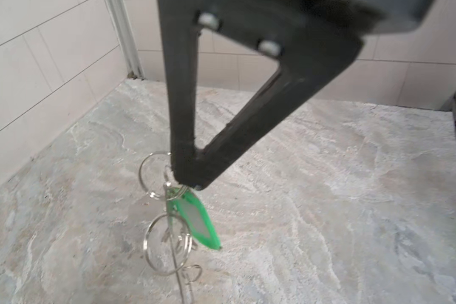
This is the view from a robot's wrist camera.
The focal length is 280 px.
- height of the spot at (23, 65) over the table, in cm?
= 14.6
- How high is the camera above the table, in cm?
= 33.1
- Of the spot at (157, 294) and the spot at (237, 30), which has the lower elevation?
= spot at (157, 294)
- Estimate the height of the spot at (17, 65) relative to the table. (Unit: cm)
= 15.2
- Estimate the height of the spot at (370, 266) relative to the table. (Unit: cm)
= 0.0
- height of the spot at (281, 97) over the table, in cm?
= 27.7
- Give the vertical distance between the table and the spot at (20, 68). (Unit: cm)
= 14.4
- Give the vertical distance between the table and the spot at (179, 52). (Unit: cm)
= 29.4
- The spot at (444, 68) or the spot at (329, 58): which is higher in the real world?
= spot at (329, 58)
